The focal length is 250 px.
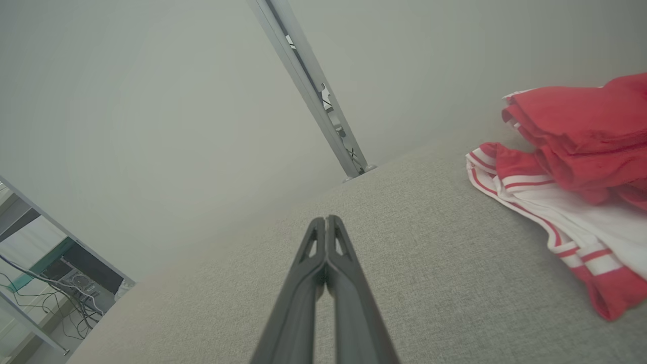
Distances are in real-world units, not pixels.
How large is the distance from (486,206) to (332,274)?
0.208m

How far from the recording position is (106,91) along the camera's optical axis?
24.70 inches

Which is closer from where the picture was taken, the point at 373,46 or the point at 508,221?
the point at 508,221

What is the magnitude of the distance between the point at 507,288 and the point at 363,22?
60.5cm

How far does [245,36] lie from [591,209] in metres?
0.679

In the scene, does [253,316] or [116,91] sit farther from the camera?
[116,91]

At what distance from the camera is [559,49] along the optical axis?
1.772 ft

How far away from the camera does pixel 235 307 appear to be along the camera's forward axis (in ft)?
1.032

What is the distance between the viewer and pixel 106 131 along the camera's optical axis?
0.676 meters

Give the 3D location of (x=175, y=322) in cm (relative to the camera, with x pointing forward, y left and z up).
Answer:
(37.1, 22.5, -18.4)

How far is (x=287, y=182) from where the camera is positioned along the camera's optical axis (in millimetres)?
750

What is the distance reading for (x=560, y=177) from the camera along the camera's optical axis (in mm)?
182

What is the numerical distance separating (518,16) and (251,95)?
2.084ft

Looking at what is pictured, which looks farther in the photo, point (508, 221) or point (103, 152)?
point (103, 152)

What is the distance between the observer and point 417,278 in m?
0.207

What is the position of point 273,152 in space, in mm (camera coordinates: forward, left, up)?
(707, 141, 140)

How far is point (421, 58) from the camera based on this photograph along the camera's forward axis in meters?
0.579
